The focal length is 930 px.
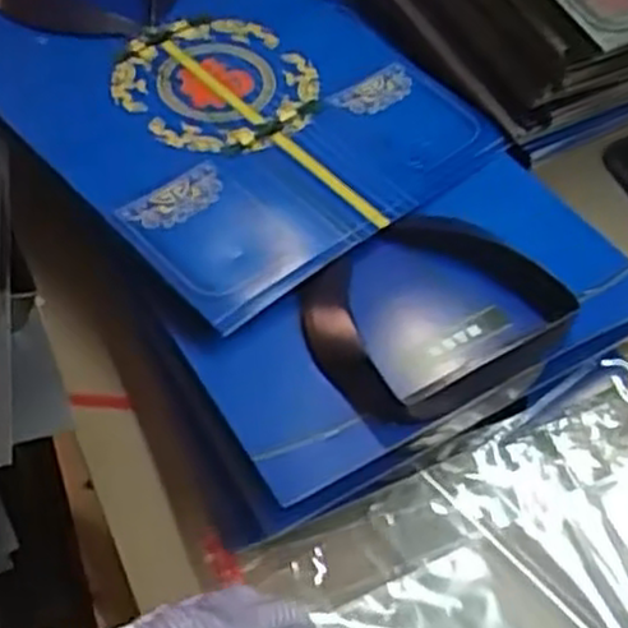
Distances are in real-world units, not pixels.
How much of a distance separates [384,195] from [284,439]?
0.648 ft

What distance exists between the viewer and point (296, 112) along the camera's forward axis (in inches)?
26.29

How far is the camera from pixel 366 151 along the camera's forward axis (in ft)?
2.136

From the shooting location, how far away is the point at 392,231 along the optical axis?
609 mm

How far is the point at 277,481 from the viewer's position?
0.500 m

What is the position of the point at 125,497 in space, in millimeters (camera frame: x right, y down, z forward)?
(-119, 116, 589)

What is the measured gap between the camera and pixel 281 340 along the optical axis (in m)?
0.563

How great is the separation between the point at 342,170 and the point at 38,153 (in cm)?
20.8

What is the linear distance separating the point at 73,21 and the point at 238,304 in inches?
11.79

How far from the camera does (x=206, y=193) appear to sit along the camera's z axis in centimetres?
60.9

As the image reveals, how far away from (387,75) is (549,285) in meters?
0.233

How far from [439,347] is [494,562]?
129 millimetres

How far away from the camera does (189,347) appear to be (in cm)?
55.4

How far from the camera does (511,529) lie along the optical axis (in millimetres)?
557

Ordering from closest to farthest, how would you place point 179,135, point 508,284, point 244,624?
point 244,624 < point 508,284 < point 179,135

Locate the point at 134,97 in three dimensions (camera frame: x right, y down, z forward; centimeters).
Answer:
(-13.0, -15.6, 66.1)

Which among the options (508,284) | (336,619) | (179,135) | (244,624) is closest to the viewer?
(244,624)

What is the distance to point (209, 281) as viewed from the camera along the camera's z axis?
56.7 centimetres

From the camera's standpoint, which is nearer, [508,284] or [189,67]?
[508,284]

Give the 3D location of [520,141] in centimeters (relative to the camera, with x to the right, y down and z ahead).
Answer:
(15.2, -12.8, 68.5)

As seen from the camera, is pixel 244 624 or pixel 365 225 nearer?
pixel 244 624

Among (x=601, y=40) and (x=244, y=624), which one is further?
(x=601, y=40)
